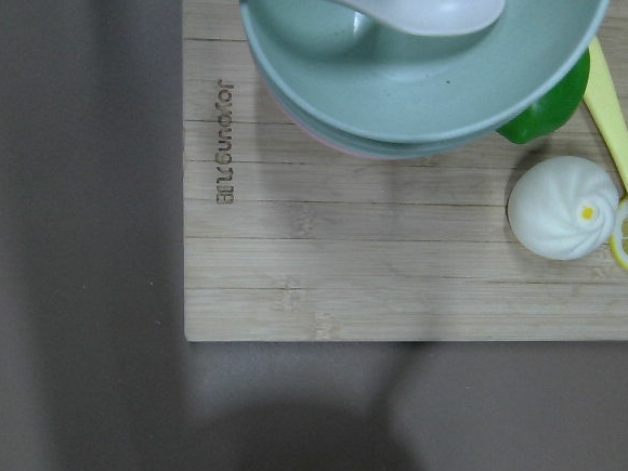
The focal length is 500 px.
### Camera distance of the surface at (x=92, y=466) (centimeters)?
32.3 cm

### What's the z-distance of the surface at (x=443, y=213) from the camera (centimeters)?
30.5 cm

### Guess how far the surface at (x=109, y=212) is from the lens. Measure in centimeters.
30.3 cm

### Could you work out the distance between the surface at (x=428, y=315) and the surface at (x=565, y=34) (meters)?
0.179 m

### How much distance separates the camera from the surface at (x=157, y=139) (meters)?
0.300 m

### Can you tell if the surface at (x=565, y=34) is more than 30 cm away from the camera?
No

